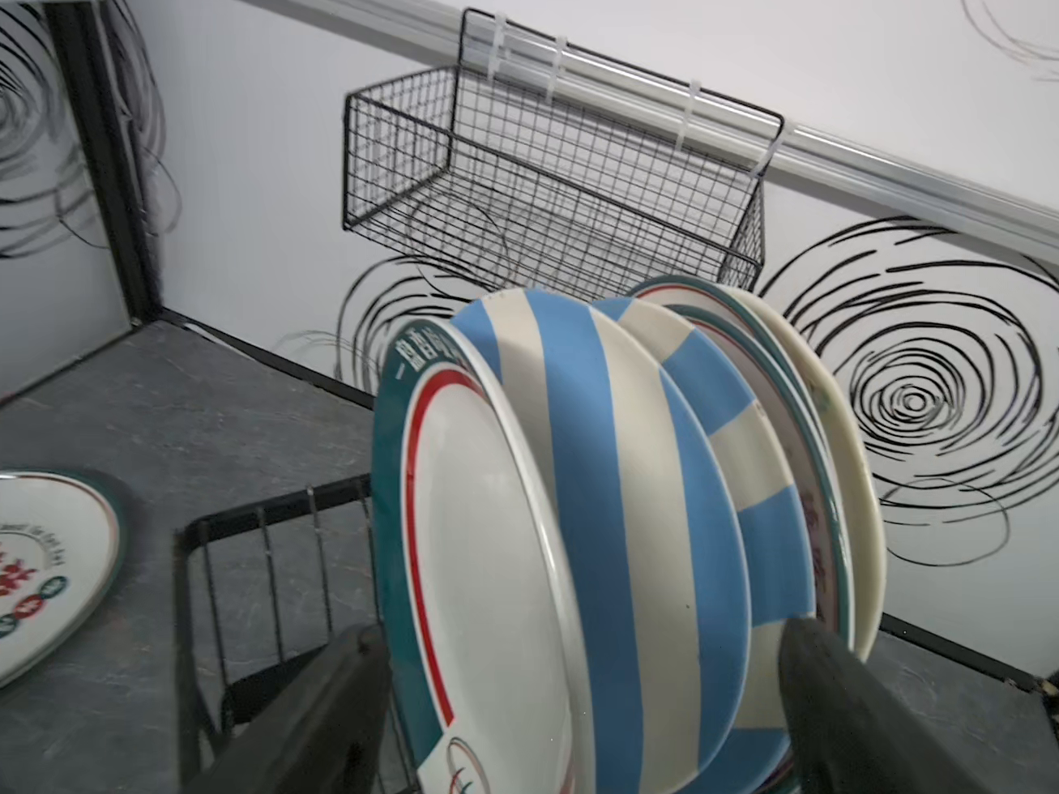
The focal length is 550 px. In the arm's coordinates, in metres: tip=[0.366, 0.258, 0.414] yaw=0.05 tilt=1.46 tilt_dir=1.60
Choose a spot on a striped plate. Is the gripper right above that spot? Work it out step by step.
Striped plate: pixel (466, 651)
Where the gripper would land: below the image
Error right in the image ≈ -0.022 m
Error up in the image ≈ 0.071 m
Image right, in the arm's axes = (cos(yaw), sin(yaw)) = (cos(0.05), sin(0.05)) = (0.999, 0.050)
Image up, in the arm's axes = (-sin(yaw), cos(yaw)) = (-0.050, 0.999)
Move = error right × image right + error up × image up = -0.022 × (0.999, 0.050) + 0.071 × (-0.050, 0.999) = (-0.026, 0.070) m
New position = tip + move = (0.366, 0.258) + (-0.026, 0.070) = (0.340, 0.328) m
Distance to move = √((-0.026)² + 0.070²) = 0.075 m
Lined up (within 0.02 m)? 0.075 ≥ 0.02, so no
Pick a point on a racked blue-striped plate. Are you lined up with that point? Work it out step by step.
Racked blue-striped plate: pixel (650, 530)
Where the gripper would land: below the image
Error right in the image ≈ 0.030 m
Error up in the image ≈ 0.063 m
Image right, in the arm's axes = (cos(yaw), sin(yaw)) = (cos(0.05), sin(0.05)) = (0.999, 0.050)
Image up, in the arm's axes = (-sin(yaw), cos(yaw)) = (-0.050, 0.999)
Move = error right × image right + error up × image up = 0.030 × (0.999, 0.050) + 0.063 × (-0.050, 0.999) = (0.027, 0.064) m
New position = tip + move = (0.366, 0.258) + (0.027, 0.064) = (0.393, 0.322) m
Distance to move = √(0.027² + 0.064²) = 0.069 m
Lined up (within 0.02 m)? 0.069 ≥ 0.02, so no
